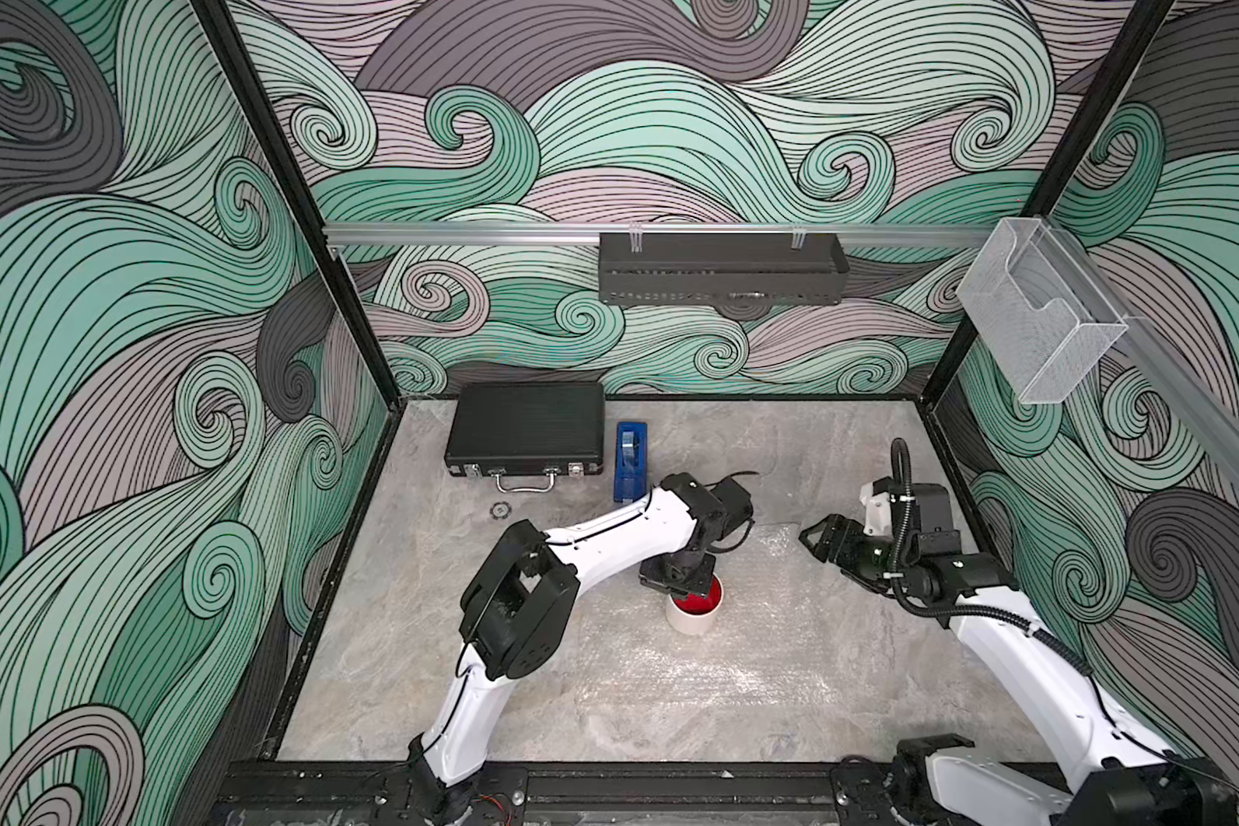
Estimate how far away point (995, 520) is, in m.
1.06
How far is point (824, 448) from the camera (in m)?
1.15
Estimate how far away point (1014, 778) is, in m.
0.55
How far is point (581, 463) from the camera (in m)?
1.07
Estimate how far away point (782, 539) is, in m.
0.99
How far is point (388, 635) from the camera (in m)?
0.90
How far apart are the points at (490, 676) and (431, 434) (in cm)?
74.4
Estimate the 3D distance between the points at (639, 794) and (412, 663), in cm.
38.9
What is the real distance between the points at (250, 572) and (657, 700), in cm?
62.6
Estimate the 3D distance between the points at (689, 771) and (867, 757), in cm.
24.5
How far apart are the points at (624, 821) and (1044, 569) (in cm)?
77.9
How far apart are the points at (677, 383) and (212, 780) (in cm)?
101.2
